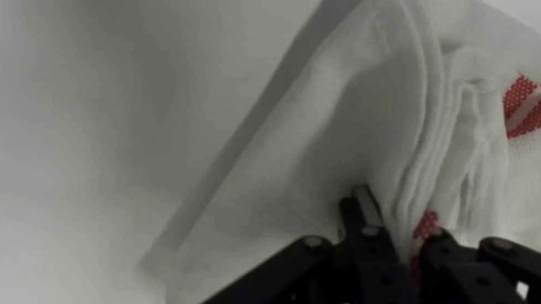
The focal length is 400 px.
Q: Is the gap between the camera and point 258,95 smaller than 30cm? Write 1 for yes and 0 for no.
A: 1
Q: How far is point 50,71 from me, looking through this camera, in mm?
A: 142mm
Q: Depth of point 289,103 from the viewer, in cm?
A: 16.1cm
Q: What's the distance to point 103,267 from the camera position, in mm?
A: 181mm
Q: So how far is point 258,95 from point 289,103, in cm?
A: 1.7cm
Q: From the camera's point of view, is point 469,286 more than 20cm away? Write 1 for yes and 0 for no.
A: 0
